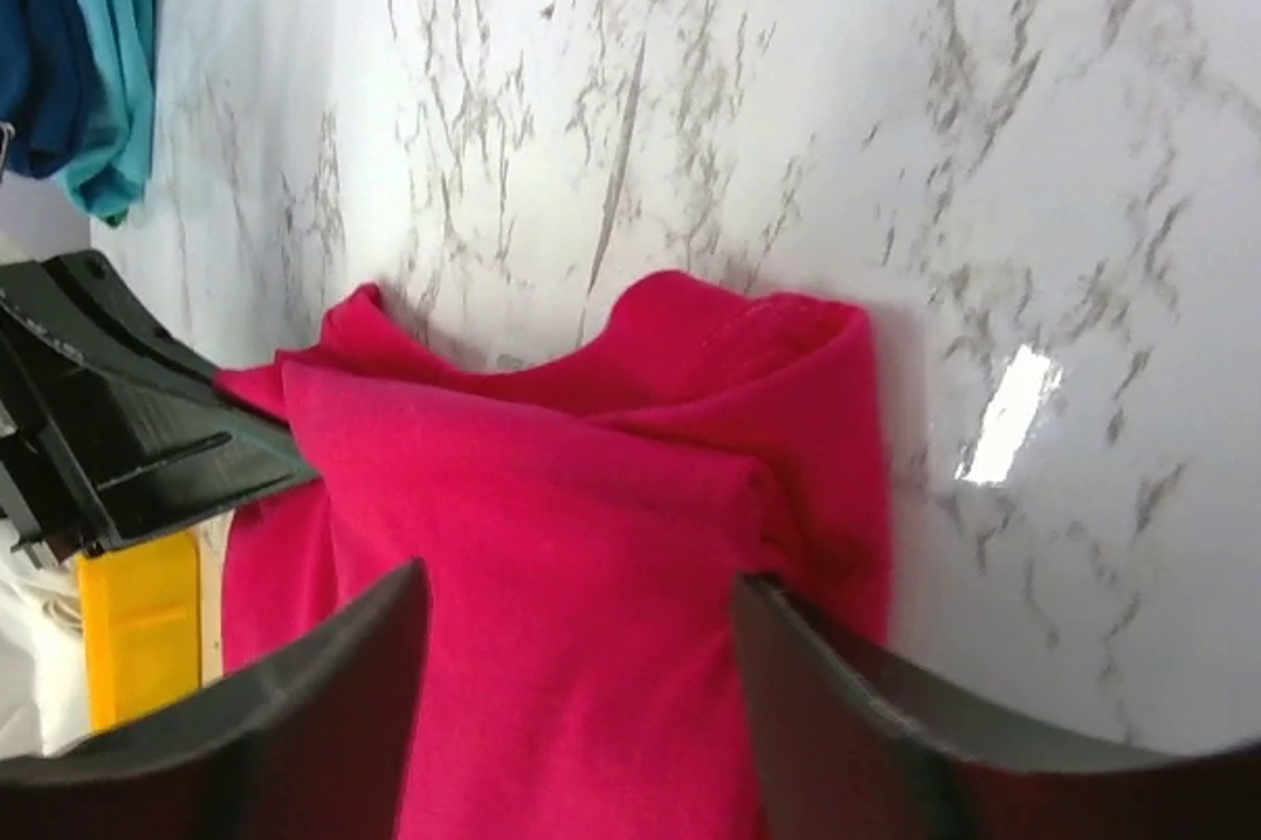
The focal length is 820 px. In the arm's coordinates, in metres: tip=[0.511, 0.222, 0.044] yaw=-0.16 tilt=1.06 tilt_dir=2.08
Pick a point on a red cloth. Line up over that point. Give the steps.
Red cloth: at (582, 501)
Going straight down, the gripper lands at: (630, 575)
Offset right in the image ≈ -0.010 m
Offset up in the image ≈ 0.015 m
Image right, in the arm's axes = (cos(yaw), sin(yaw)) = (cos(-0.16), sin(-0.16)) = (0.987, -0.159)
Image up, in the arm's axes = (-sin(yaw), cos(yaw)) = (0.159, 0.987)
Move = offset right × image right + offset up × image up = -0.010 × (0.987, -0.159) + 0.015 × (0.159, 0.987) = (-0.007, 0.016) m
Target = tip + move = (0.511, 0.222) + (-0.007, 0.016) = (0.504, 0.238) m
Distance to move = √((-0.007)² + 0.016²) = 0.017 m
Lined up before moving (within 0.02 m)? 0.017 < 0.02, so yes
